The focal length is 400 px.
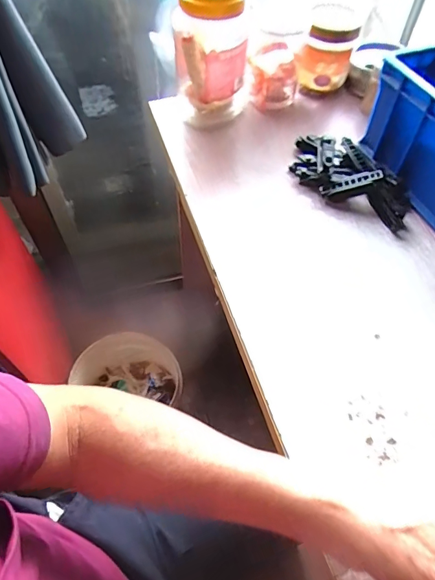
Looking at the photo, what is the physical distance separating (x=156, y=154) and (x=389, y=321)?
911 millimetres

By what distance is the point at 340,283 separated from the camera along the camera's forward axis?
1.535ft

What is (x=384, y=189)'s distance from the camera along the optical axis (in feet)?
1.710

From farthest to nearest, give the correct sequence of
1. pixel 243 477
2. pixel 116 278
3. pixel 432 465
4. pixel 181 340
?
pixel 116 278 > pixel 181 340 > pixel 432 465 > pixel 243 477

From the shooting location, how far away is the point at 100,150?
1.122m

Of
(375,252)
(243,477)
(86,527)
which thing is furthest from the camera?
(375,252)

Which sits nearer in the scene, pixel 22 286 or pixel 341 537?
pixel 341 537

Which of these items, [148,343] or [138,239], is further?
[138,239]

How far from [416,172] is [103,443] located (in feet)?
1.535

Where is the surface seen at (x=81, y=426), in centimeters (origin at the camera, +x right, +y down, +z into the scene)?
(-10.7, 10.8, 30.7)

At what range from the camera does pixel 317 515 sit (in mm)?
258

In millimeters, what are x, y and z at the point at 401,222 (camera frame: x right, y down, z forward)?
(226, -83, 505)

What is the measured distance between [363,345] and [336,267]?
0.105 m

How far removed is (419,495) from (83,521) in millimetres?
335

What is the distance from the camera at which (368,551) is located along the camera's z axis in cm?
24.4

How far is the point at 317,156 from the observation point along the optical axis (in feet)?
1.779

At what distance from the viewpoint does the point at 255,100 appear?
0.635 meters

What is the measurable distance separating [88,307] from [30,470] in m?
1.119

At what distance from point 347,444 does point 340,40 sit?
561mm

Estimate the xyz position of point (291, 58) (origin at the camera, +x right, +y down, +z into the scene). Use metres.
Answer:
(0.114, -0.358, 0.640)

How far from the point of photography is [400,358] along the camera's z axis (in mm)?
409

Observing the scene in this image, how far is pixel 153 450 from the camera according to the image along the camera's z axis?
0.297 metres

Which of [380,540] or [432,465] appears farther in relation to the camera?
[432,465]
